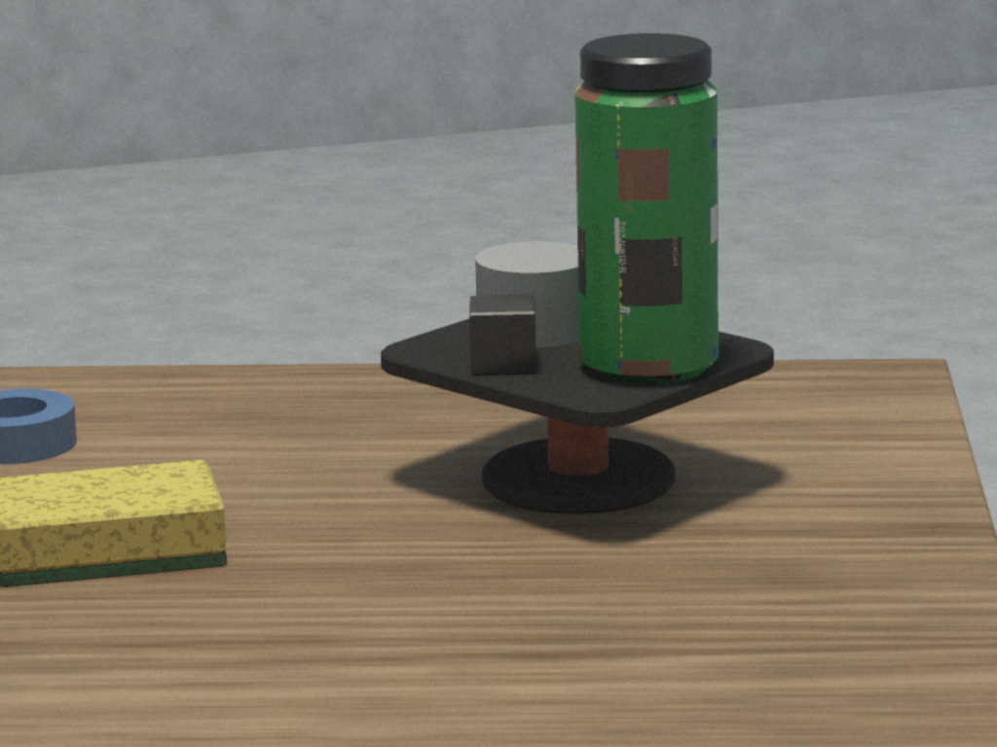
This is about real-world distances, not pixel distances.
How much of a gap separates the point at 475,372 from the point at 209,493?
0.130 metres

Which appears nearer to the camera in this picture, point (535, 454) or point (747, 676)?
point (747, 676)

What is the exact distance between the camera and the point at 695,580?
1356 millimetres

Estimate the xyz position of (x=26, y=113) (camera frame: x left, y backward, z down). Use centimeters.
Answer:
(68.9, -469.7, -38.0)

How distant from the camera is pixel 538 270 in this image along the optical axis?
1.454m

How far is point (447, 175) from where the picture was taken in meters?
4.648

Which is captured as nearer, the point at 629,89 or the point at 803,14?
the point at 629,89

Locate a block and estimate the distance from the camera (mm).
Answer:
[502, 335], 1417 mm

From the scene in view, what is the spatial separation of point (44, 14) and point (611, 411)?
3407 mm

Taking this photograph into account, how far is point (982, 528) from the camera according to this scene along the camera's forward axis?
1.406m

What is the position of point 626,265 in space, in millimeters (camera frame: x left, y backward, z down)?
(-55, -1385, -47)

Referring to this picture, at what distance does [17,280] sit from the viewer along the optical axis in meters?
4.169

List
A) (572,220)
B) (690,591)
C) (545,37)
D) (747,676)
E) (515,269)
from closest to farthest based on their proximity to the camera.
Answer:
(747,676) < (690,591) < (515,269) < (572,220) < (545,37)

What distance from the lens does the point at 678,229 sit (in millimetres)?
1380

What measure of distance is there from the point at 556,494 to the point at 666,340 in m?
0.094

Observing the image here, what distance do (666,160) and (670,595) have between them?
186 mm

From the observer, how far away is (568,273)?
145.7 cm

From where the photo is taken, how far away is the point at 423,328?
392.1 centimetres
